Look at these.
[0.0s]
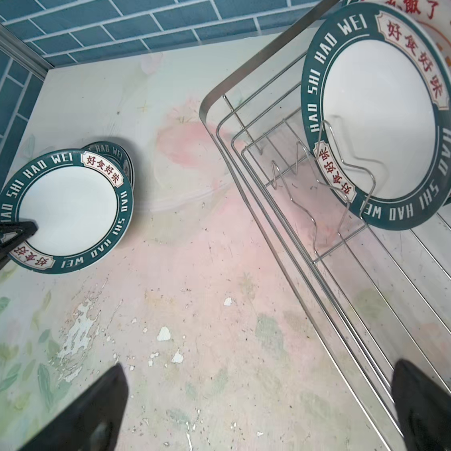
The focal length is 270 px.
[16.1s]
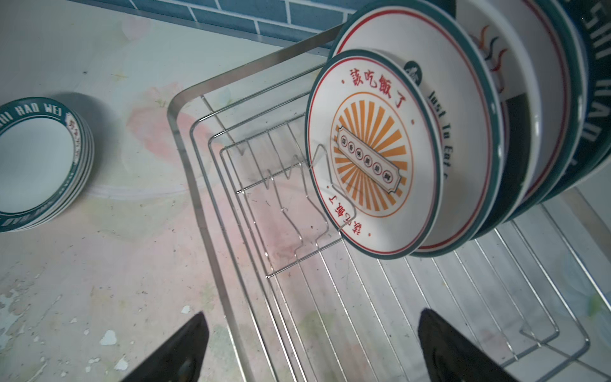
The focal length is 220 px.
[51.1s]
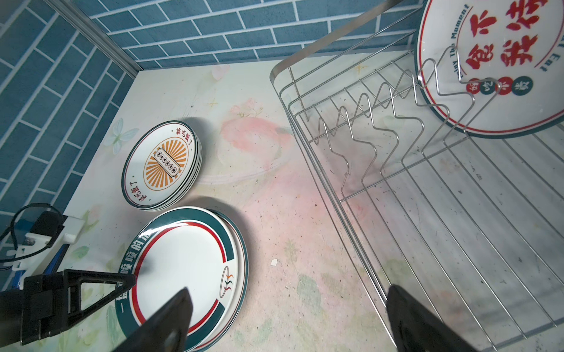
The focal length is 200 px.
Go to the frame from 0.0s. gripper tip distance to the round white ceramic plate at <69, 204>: 425 mm
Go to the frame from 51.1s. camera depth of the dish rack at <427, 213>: 274 mm
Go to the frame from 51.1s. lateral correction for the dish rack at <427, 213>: 198 mm to the right
